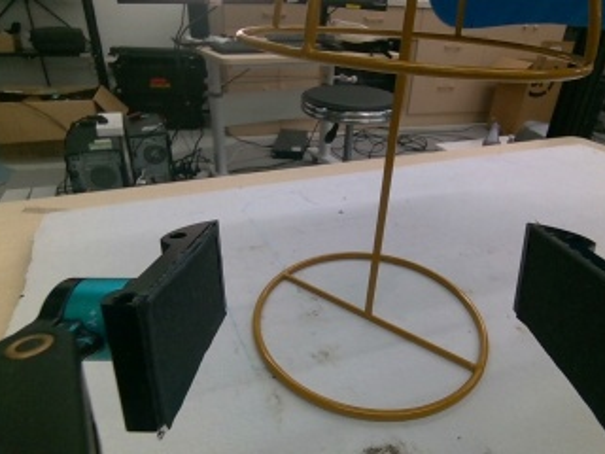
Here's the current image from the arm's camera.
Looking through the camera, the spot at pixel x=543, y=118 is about 2850 millimeters away.
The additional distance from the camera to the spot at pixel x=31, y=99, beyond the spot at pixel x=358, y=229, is 1954 millimeters.
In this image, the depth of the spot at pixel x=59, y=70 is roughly 2815 millimeters.
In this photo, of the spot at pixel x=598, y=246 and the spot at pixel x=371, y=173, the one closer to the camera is the spot at pixel x=598, y=246.
